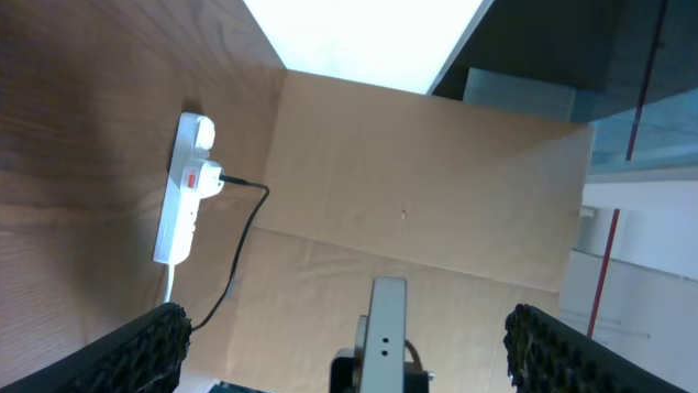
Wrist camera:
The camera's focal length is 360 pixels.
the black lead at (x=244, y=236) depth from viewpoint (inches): 32.9
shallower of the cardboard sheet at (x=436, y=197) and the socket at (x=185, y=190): socket
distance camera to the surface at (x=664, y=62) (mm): 685
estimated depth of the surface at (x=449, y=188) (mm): 867
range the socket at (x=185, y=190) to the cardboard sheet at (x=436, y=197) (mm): 589
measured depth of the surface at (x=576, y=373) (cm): 6.8
